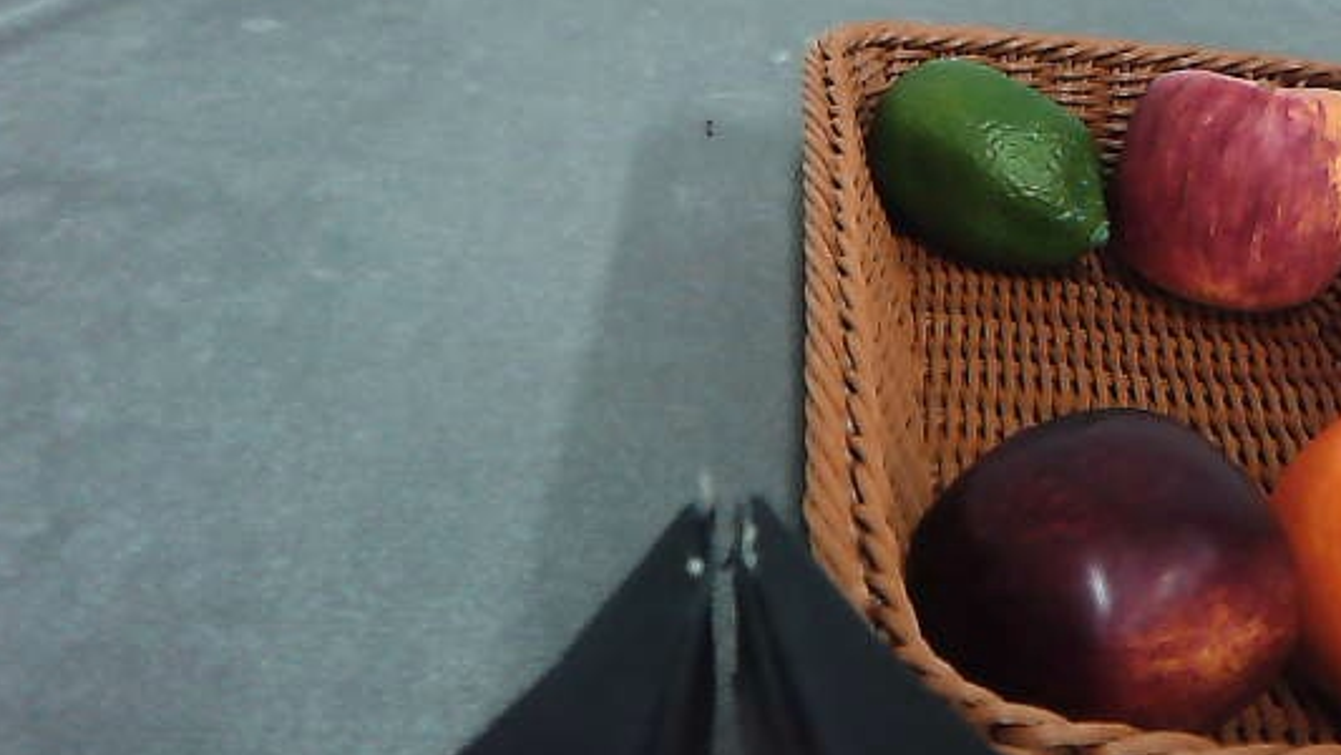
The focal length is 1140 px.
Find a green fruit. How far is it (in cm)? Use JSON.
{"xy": [987, 172], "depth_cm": 34.6}
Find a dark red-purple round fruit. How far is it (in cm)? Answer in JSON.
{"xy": [1098, 575], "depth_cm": 19.5}
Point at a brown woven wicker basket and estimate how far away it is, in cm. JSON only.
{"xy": [937, 356], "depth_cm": 33.3}
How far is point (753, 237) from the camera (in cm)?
40.2
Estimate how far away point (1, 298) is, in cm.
34.1
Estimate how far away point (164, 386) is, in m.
0.31
